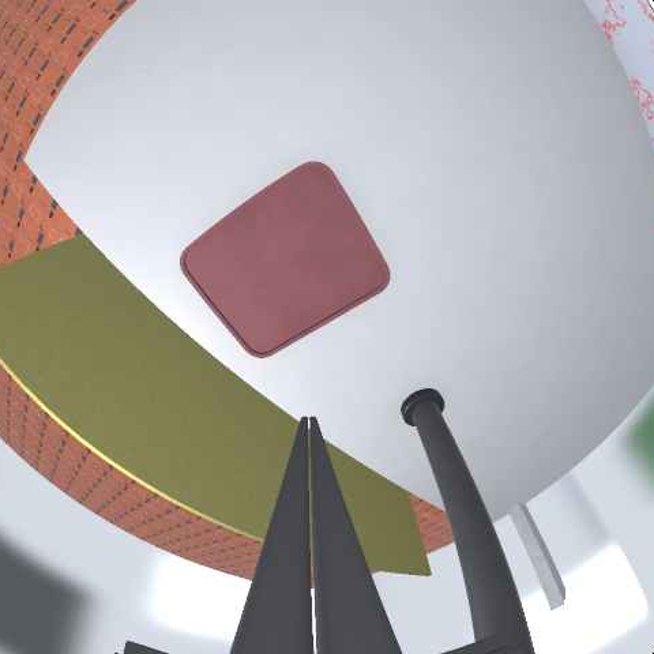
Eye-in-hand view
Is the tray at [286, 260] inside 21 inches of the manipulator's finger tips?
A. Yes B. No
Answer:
A
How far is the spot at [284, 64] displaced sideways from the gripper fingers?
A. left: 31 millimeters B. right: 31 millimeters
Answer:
A
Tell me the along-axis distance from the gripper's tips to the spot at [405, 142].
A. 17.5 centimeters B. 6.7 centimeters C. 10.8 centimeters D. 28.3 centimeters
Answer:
D
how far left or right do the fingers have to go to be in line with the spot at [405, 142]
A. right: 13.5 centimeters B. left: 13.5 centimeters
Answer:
A
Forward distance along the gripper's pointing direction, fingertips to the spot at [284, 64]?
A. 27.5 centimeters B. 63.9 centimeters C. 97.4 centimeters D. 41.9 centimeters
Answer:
A
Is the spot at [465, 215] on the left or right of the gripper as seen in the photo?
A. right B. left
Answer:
A
